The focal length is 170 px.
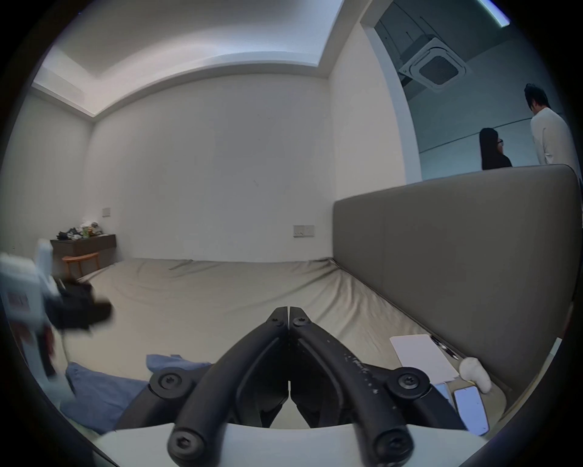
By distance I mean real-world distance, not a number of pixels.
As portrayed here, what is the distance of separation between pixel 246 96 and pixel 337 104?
2.806 feet

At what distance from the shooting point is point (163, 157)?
122.8 cm

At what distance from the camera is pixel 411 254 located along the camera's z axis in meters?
0.52

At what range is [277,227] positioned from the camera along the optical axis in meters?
1.42

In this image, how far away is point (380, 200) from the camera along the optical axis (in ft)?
2.33

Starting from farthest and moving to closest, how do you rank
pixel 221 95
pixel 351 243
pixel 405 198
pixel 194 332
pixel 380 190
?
1. pixel 221 95
2. pixel 351 243
3. pixel 380 190
4. pixel 405 198
5. pixel 194 332

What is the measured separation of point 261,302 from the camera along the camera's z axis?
2.389ft

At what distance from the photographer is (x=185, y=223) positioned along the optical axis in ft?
4.33

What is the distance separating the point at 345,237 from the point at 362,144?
62.6cm

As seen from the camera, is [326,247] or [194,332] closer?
[194,332]

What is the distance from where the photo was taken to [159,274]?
3.107 ft

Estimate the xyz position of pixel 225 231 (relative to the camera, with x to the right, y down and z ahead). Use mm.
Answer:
(-555, -23, 1369)

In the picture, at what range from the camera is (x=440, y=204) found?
386 mm

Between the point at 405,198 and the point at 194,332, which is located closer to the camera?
the point at 194,332

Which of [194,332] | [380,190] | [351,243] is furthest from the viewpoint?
[351,243]

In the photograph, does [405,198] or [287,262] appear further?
[287,262]

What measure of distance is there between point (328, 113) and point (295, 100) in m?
0.34

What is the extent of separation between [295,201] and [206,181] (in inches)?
30.93

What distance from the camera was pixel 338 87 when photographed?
1.14m

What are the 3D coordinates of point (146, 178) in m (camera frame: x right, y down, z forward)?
(-1.404, -0.542, 1.223)

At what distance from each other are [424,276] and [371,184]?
0.62 meters

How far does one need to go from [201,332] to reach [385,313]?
69.1 centimetres

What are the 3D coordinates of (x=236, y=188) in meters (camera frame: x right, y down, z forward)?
(-0.458, -0.372, 1.348)
